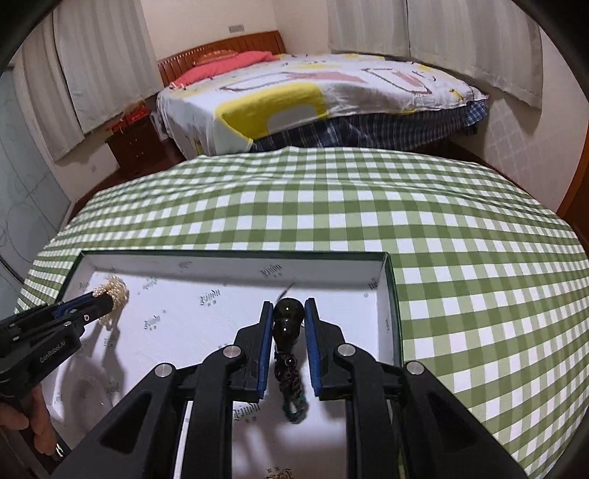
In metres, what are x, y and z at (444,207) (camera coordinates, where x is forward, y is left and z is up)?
(0.186, -0.159, 0.046)

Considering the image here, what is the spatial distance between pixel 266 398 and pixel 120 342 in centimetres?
14.3

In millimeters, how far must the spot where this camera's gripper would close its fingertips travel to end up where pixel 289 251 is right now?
40

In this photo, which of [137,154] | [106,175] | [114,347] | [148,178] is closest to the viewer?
[114,347]

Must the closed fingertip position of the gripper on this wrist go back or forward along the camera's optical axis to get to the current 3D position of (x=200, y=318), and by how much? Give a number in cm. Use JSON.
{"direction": "forward", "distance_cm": 2.9}

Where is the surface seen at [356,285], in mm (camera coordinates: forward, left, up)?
(152, -49, -23)

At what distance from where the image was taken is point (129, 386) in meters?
0.125

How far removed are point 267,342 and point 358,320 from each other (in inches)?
3.00

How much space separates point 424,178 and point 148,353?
1.197 ft

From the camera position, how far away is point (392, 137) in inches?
21.44

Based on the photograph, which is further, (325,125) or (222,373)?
(325,125)

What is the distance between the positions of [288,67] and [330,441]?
1.029 m

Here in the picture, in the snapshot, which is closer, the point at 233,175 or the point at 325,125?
the point at 233,175

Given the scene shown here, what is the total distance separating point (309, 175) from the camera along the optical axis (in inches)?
11.26

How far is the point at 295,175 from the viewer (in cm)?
29.0

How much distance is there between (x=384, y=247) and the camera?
6.89 inches

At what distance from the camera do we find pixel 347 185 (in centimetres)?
22.0

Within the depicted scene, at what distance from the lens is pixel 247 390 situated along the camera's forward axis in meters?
0.064

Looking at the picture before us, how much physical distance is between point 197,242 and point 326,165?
0.203 metres

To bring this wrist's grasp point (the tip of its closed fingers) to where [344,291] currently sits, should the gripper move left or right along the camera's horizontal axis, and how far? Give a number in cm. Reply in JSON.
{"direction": "right", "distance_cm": 3.9}

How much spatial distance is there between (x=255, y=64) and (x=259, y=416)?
2.151m

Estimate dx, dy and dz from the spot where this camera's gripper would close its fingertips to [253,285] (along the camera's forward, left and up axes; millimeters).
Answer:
(39, 27, 12)

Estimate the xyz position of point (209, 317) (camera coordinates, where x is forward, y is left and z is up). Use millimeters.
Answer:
(158, 59, -48)

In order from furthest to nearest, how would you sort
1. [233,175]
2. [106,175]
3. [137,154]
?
[106,175]
[137,154]
[233,175]

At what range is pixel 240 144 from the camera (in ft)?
1.171

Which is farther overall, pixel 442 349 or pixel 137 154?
pixel 137 154

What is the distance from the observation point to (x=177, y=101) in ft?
2.093
